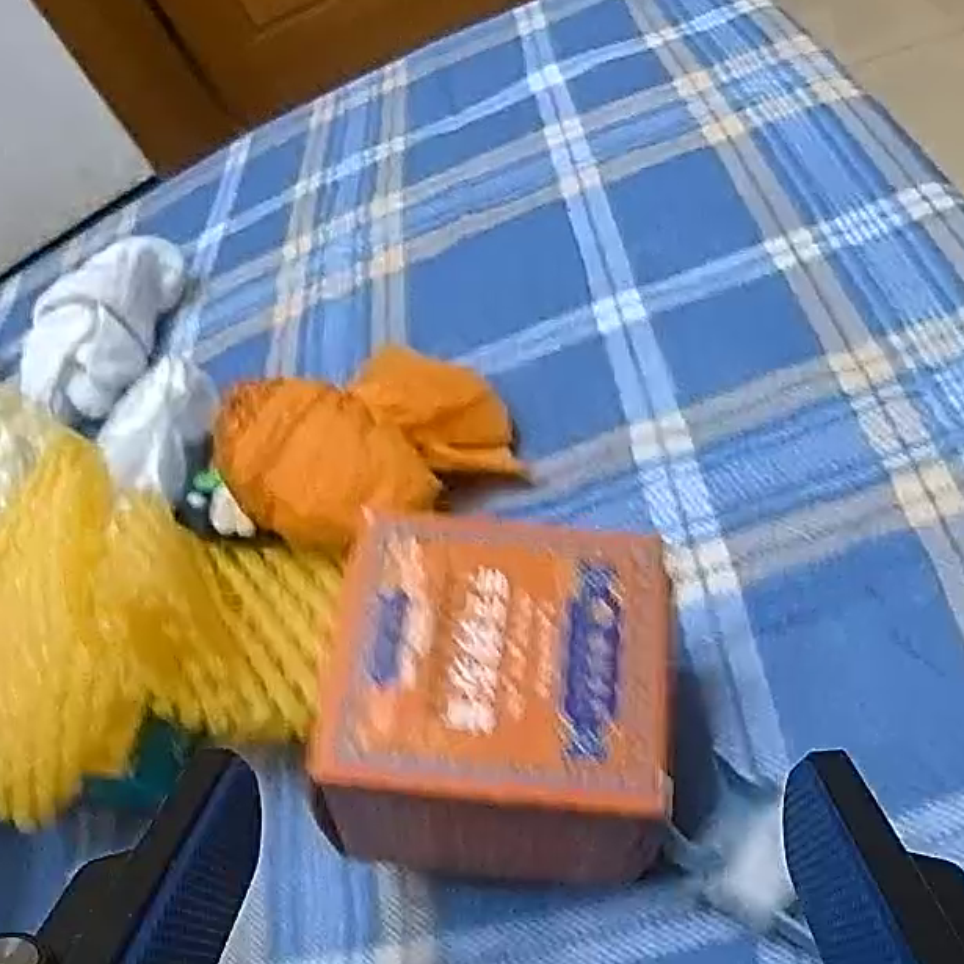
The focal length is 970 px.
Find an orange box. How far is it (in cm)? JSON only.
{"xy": [494, 682], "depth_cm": 14.2}
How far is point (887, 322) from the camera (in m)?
0.208
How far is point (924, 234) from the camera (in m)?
0.218
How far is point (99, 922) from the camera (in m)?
0.077
